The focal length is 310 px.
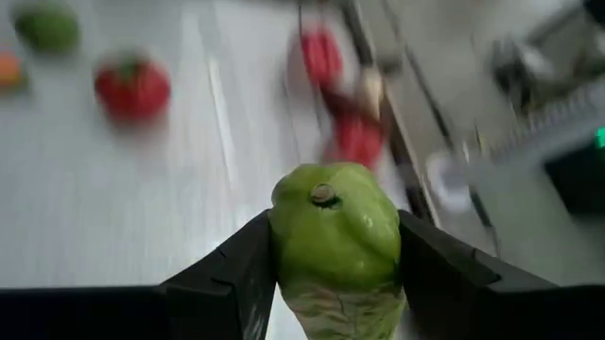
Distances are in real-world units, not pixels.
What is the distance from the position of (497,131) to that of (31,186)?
104.48 inches

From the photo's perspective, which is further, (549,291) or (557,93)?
(557,93)

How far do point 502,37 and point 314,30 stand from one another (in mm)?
3308

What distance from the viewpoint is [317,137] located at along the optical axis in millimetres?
427

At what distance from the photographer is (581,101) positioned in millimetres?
1140

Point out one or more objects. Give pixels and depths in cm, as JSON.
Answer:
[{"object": "green pepper", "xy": [337, 235], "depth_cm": 8.2}]

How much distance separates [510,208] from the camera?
193.5 centimetres

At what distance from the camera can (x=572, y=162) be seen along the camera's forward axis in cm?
220.9

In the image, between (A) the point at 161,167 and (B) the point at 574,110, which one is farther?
(B) the point at 574,110

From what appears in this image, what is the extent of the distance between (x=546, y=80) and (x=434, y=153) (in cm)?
158.8

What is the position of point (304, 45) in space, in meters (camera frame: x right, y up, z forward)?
(-0.002, 0.161, 0.385)

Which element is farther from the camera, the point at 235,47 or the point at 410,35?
the point at 410,35

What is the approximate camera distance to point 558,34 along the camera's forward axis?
2.852 metres

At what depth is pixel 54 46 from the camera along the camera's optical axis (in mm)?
326

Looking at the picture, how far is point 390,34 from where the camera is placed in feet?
7.449

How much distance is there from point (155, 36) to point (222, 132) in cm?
16.1

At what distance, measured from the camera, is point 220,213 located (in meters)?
0.333

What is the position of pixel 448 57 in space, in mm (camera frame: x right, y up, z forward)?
(1156, 943, 2465)
